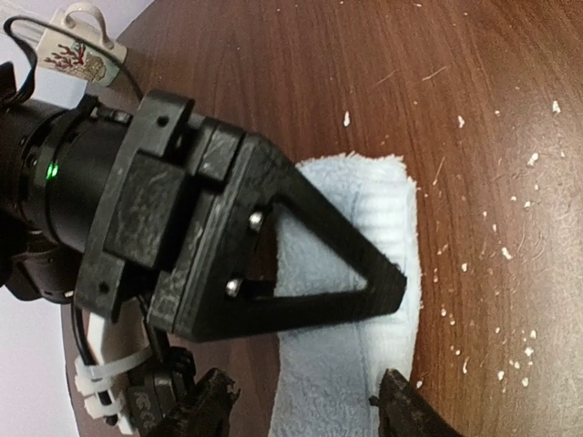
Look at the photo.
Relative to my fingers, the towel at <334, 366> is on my right.
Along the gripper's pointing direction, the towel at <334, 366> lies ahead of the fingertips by 2.1 centimetres.
